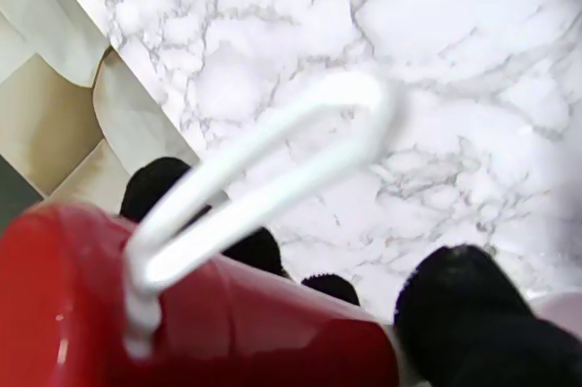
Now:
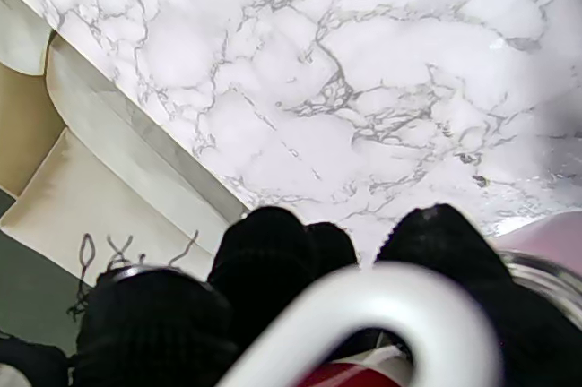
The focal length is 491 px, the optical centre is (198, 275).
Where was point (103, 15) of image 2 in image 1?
[165, 44]
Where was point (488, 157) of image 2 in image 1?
[501, 228]
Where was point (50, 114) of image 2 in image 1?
[91, 125]
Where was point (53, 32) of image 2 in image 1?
[109, 51]
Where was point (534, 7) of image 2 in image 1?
[564, 104]
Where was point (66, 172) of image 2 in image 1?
[96, 181]
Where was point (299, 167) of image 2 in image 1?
[321, 210]
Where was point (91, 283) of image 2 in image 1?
hidden
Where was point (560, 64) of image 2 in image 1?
[579, 157]
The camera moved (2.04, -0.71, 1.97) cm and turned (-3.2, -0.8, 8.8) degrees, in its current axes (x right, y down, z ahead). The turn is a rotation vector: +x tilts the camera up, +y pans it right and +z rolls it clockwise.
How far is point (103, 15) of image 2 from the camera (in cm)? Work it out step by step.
In image 1: (165, 44)
Lens distortion: small
Corrected for the turn = (165, 44) rotated by (3.2, 0.8, -8.8) degrees = (133, 18)
Parallax in x = 133 − 103 = 30 px
Pixels from centre = 133 − 198 = -65 px
Depth = (focal length × move right − pixels from centre × move ahead) / parallax = (491 × 2.04 − (-65) × 1.97) / 30 = (1001.64 − (-128.05)) / 30 = 1129.69 / 30 = 37.7 cm
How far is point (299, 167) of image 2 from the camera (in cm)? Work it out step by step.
In image 1: (321, 210)
Lens distortion: small
Corrected for the turn = (321, 210) rotated by (3.2, 0.8, -8.8) degrees = (316, 163)
Parallax in x = 316 − 299 = 17 px
Pixels from centre = 316 − 198 = 118 px
Depth = (focal length × move right − pixels from centre × move ahead) / parallax = (491 × 2.04 − 118 × 1.97) / 17 = (1001.64 − 232.46) / 17 = 769.18 / 17 = 45.2 cm
